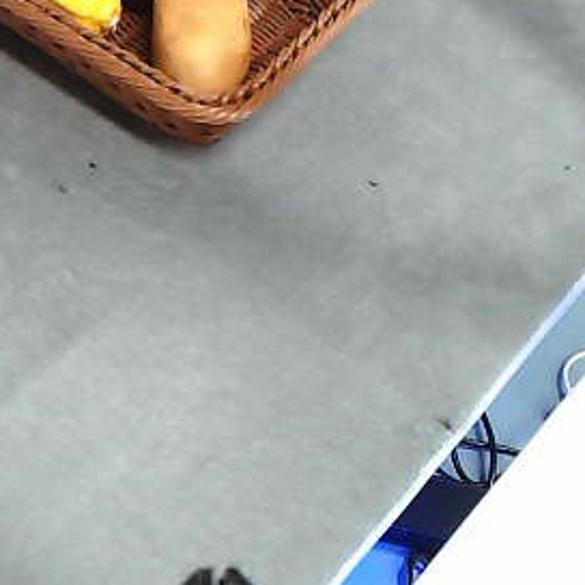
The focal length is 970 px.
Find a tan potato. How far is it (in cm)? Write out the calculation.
Pixel: (203, 35)
Edge pixels: (153, 26), (248, 26)
Size in the image = 248 - 153 = 95 px
Physical size: about 5.5 cm
Depth = focal length * physical size / size in the image = 970 * 5.5 / 95 = 56.2 cm
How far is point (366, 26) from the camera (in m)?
0.63
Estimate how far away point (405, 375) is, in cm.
50.8
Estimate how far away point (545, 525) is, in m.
0.49
